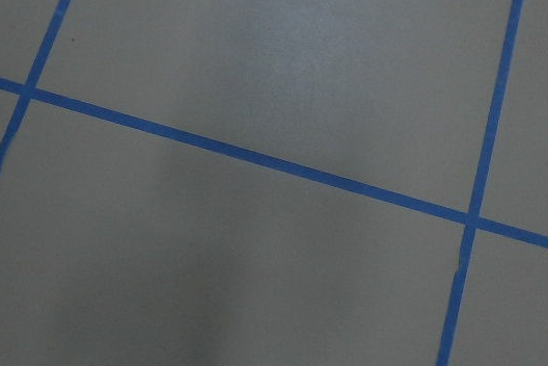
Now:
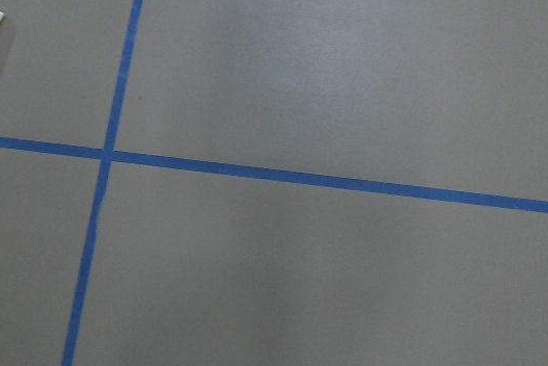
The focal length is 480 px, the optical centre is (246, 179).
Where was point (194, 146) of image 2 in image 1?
[121, 98]
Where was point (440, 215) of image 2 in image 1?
[353, 208]
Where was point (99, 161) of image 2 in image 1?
[17, 96]
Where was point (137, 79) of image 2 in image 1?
[74, 19]
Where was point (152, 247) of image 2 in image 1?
[57, 194]
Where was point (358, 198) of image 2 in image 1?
[277, 178]
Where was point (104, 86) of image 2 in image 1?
[38, 21]
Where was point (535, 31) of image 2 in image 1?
[477, 45]
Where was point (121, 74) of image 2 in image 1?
[59, 11]
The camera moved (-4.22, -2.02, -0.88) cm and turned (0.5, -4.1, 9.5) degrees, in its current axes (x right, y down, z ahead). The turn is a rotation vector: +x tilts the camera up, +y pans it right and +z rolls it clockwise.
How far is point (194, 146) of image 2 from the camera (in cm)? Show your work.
Match in image 1: (121, 98)
Lens distortion: small
Corrected for the turn = (121, 98) rotated by (-0.5, 4.1, -9.5) degrees = (146, 122)
Shift in x = 146 - 194 = -48 px
Pixels from centre = 146 - 246 = -100 px
Depth = (focal length * move right - pixels from centre * move ahead) / shift = (480 * (-4.22) - (-100) * (-0.88)) / (-48) = (-2025.6 - 88) / (-48) = -2113.6 / (-48) = 44.0 cm
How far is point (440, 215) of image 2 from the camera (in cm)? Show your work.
Match in image 1: (353, 208)
Lens distortion: small
Corrected for the turn = (353, 208) rotated by (-0.5, 4.1, -9.5) degrees = (393, 191)
Shift in x = 393 - 440 = -47 px
Pixels from centre = 393 - 246 = 147 px
Depth = (focal length * move right - pixels from centre * move ahead) / shift = (480 * (-4.22) - 147 * (-0.88)) / (-47) = (-2025.6 - (-129.36)) / (-47) = -1896.24 / (-47) = 40.3 cm
